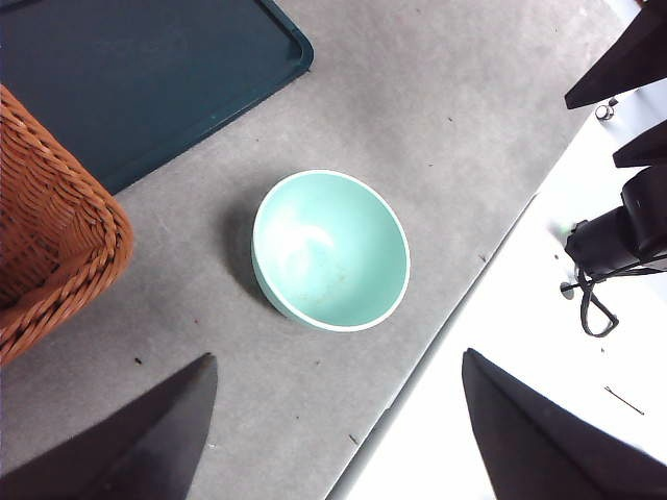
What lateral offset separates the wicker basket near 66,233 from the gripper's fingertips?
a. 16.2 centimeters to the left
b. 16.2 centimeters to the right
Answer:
a
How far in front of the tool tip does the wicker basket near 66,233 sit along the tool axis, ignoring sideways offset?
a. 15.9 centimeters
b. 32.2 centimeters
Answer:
a
